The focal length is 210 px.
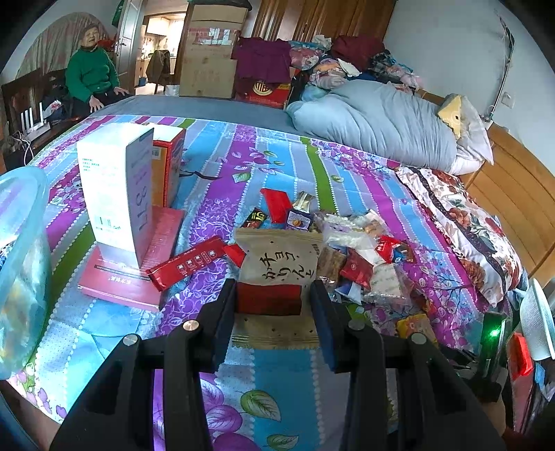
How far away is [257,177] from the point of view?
0.483m

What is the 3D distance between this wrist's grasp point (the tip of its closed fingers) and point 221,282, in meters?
0.158

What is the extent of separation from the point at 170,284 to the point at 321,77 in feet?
5.704

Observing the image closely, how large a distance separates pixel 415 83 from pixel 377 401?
1780 millimetres

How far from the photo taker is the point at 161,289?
0.218 m

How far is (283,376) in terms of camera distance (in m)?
0.200

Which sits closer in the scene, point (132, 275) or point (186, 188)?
point (132, 275)

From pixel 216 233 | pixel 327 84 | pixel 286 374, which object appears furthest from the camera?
pixel 327 84

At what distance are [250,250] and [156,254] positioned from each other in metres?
0.197

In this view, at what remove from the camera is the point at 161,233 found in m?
0.279

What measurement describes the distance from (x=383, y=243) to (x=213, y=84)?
1576 mm

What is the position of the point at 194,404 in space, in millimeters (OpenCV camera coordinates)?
(-23, 47, 40)

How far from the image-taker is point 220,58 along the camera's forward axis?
1145 mm

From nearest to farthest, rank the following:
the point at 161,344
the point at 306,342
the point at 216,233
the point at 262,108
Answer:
1. the point at 161,344
2. the point at 306,342
3. the point at 216,233
4. the point at 262,108

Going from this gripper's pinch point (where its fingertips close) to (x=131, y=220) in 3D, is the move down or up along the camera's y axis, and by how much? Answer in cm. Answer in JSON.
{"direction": "up", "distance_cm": 4.5}

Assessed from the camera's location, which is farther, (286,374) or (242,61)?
(242,61)

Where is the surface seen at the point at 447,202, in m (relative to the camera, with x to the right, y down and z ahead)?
(0.652, -0.110, 0.613)

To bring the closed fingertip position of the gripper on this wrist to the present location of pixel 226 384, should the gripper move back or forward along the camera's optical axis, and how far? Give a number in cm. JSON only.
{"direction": "forward", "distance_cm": 4.5}

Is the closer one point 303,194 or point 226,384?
point 226,384

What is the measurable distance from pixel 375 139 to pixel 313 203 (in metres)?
0.578

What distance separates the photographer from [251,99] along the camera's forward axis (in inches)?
55.53

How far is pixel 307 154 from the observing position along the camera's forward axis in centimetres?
67.2

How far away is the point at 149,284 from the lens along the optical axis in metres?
0.217

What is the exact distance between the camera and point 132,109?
0.688m

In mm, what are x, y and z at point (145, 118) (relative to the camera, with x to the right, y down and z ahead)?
(-512, -439, 631)

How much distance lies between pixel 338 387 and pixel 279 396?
0.074m

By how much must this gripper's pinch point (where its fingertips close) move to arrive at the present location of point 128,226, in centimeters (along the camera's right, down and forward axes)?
(-15.1, -4.0, 4.9)
